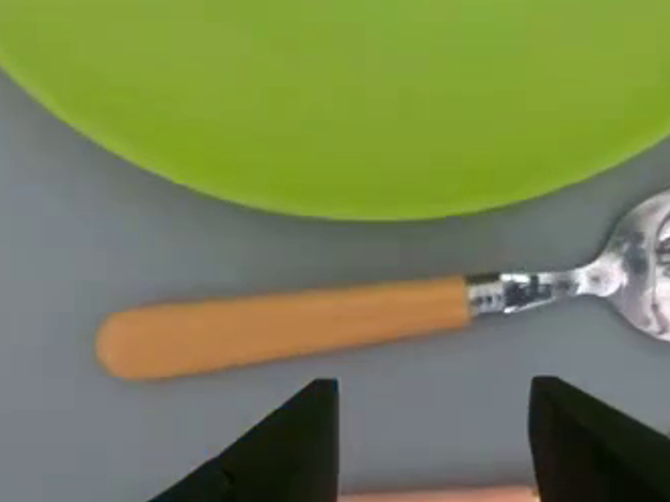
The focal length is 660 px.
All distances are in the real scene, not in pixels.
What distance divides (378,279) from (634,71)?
80 millimetres

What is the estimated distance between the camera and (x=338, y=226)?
0.172 metres

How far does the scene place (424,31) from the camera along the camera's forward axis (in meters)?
0.166

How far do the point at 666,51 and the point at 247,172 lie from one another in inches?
4.08

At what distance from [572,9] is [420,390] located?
0.104 meters

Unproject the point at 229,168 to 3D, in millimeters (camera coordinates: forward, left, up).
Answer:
(155, 24, 19)

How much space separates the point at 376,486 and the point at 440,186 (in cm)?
8.3

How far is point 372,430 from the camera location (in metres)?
0.173

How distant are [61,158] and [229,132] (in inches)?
1.96

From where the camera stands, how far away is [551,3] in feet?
0.536

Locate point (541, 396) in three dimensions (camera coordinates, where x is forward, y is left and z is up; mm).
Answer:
(97, -32, -22)

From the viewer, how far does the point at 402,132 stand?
0.161 m

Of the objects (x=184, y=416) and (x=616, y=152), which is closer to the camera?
(x=616, y=152)

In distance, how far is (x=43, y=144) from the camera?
177mm

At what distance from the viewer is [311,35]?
6.60 inches

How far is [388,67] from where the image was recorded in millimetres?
166

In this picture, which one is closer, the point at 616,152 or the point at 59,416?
the point at 616,152

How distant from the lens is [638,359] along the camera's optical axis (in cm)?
16.7

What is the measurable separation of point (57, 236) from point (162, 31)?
0.060 metres

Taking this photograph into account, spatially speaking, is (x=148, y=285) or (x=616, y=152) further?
(x=148, y=285)

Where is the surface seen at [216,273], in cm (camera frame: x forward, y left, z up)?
(17.5, 3.1, -0.6)
